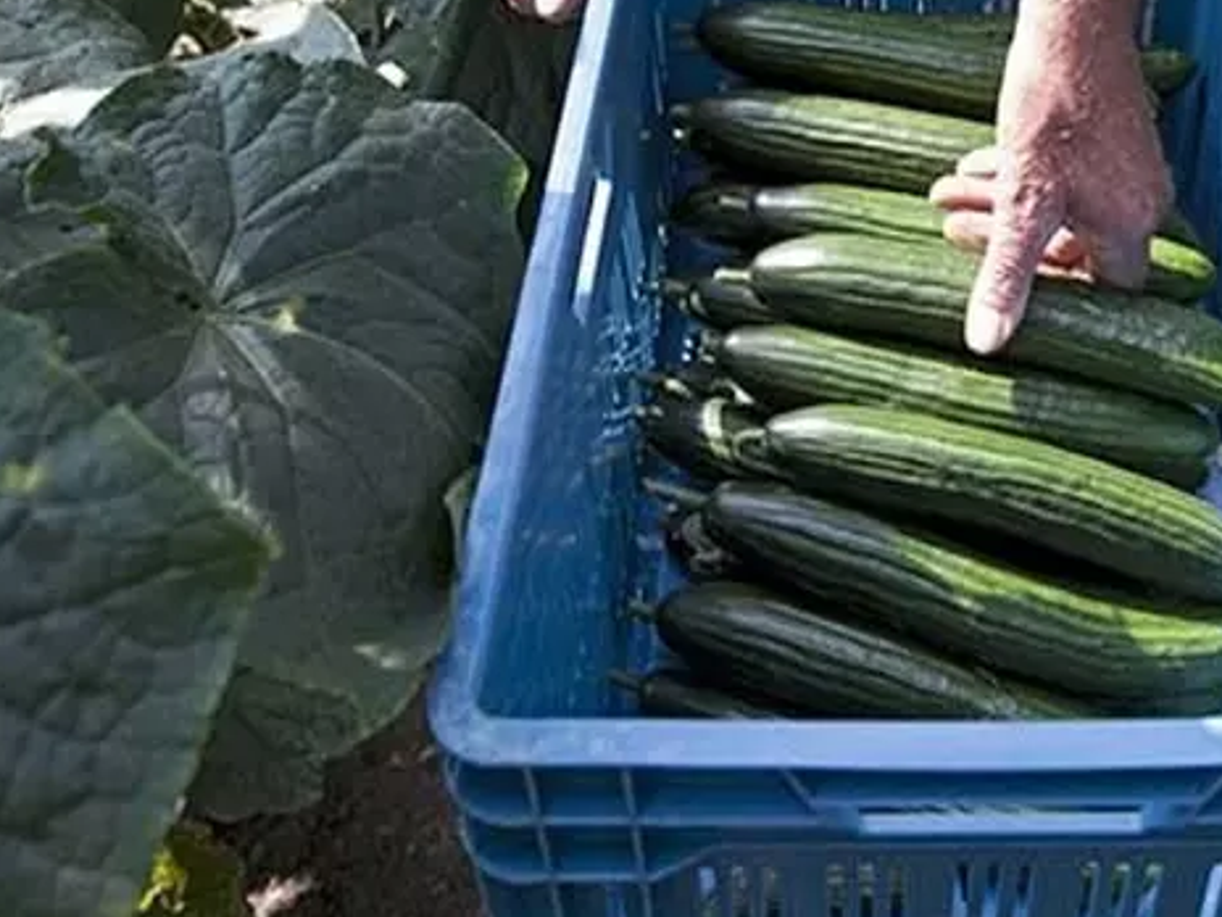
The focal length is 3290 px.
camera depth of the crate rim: 1.3 metres
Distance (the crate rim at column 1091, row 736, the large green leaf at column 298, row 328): 0.4 metres
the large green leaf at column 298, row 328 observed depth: 1.5 metres
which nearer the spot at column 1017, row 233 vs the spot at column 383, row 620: the spot at column 383, row 620
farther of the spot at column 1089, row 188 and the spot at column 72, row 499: the spot at column 1089, row 188
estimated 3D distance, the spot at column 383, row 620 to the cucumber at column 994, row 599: 0.3 metres
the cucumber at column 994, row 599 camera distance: 1.6 metres
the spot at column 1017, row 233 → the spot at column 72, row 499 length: 0.6 metres
